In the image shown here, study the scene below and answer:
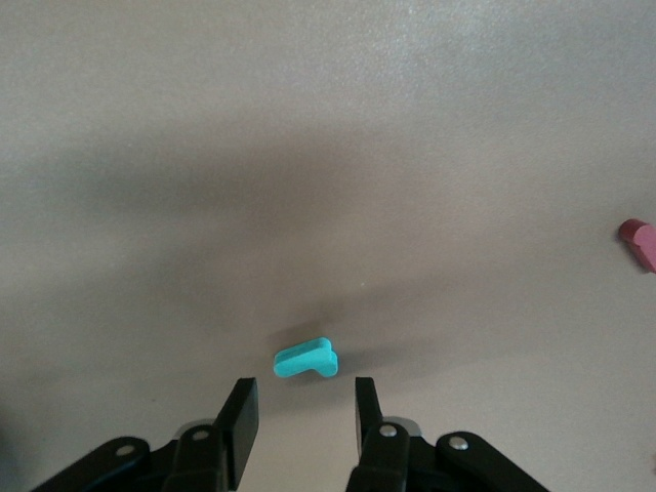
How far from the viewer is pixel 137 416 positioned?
18.1 centimetres

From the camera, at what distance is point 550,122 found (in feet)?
0.47

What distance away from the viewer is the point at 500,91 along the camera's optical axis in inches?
5.50

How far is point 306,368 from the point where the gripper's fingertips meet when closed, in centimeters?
1.3

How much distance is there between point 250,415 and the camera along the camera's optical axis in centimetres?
15.2

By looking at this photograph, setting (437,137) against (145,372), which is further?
(145,372)

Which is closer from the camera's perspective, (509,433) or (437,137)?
(437,137)

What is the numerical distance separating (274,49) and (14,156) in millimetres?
98

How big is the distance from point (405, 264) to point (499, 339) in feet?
0.19

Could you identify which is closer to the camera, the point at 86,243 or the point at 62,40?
the point at 62,40

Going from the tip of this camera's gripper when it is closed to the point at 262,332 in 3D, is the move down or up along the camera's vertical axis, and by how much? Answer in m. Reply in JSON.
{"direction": "up", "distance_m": 0.027}

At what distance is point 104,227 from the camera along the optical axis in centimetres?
14.9

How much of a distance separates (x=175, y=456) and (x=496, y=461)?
84 mm

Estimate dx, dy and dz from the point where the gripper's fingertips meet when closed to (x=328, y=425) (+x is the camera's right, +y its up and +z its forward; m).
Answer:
(0.009, -0.022, 0.025)

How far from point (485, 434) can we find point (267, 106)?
0.18 metres

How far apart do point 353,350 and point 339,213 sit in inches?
2.45

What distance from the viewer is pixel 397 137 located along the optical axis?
0.14m

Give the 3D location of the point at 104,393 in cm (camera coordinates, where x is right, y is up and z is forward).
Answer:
(-10.1, -6.3, 17.5)

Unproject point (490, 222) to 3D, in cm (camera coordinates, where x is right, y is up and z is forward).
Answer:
(6.3, 1.1, 15.7)

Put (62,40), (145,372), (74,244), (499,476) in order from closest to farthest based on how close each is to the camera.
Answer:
(499,476)
(62,40)
(74,244)
(145,372)

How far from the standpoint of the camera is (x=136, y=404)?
0.18 metres

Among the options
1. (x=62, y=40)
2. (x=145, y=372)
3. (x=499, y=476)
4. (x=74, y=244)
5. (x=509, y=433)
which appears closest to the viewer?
(x=499, y=476)

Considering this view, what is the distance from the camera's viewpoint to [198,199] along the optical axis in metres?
0.15

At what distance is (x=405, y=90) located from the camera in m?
0.14

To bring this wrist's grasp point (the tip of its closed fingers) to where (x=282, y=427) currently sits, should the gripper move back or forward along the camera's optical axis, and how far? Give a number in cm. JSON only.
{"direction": "forward", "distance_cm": 2.4}

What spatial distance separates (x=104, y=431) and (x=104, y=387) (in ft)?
0.08

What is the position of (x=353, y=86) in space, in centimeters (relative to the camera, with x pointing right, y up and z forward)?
(0.8, 5.6, 13.6)
